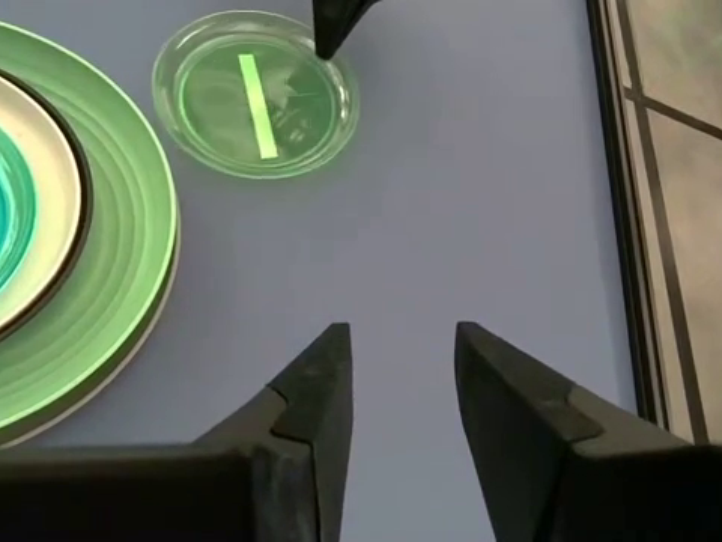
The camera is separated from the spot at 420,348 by 37.3 cm.
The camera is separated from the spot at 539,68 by 55.2 cm.
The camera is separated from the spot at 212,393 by 30.7 cm.
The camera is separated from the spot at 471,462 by 35.9 cm.
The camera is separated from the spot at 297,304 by 34.7 cm.
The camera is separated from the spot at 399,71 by 46.5 cm.
